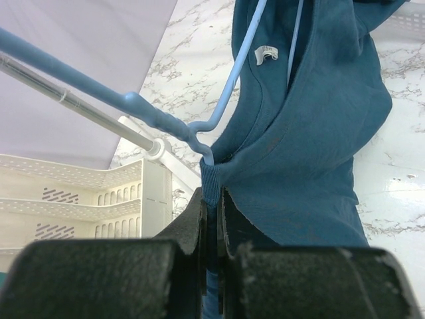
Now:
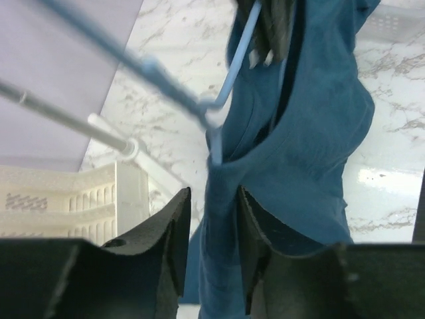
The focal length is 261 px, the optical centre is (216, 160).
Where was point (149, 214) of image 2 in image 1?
[172, 212]
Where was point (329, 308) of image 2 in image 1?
on the gripper
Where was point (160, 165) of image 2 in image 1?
[184, 165]
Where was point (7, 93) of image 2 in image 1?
[50, 92]
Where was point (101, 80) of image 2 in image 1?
[131, 85]
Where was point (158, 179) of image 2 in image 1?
[182, 178]
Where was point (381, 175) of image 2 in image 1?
[409, 176]
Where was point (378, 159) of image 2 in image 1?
[405, 160]
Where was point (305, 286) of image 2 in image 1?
on the gripper
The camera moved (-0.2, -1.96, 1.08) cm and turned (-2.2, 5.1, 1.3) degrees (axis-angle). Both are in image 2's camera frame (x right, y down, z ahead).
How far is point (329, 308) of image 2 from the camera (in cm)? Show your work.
In image 1: it moves with the camera, so can't triangulate
Depth: about 3.3 cm
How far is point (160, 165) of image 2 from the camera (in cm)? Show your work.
In image 1: (184, 165)
Lens distortion: small
With the camera's turn undone = (184, 165) rotated by (2.2, -5.1, -1.3) degrees = (160, 156)
Shift in y = 156 - 165 = -9 px, too small to triangulate
Depth: about 54.0 cm
